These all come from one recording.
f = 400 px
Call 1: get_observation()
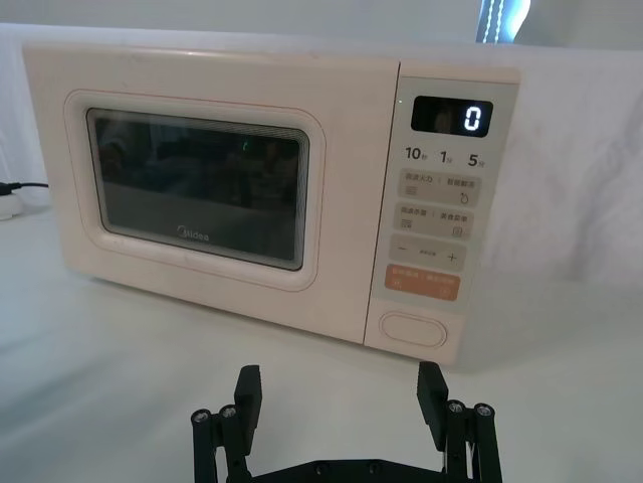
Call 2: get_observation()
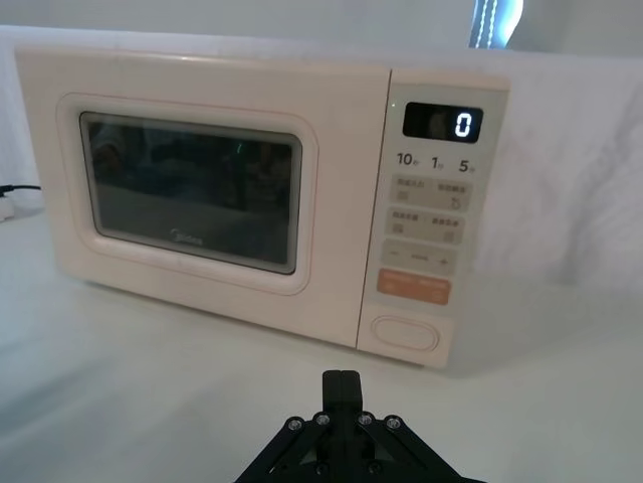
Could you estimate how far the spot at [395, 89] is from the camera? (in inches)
11.0
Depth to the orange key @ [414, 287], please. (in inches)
12.8
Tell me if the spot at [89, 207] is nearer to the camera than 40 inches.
yes
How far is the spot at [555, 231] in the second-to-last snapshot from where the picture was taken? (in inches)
23.9
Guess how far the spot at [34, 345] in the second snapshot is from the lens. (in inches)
13.8
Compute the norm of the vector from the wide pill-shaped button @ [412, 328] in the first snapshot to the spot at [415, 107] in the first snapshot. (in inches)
7.1
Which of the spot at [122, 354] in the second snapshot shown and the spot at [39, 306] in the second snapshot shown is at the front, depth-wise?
spot at [122, 354] in the second snapshot shown
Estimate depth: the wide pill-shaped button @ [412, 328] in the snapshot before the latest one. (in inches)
13.4
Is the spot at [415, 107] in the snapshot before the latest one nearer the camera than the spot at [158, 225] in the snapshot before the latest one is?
yes
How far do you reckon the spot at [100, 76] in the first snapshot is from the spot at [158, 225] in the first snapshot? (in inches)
5.5
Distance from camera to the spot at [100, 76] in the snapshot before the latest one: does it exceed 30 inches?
no
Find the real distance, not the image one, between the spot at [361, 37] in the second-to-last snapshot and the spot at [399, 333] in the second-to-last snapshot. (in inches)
20.7
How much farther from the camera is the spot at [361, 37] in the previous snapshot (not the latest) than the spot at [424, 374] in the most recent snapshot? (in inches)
11.8
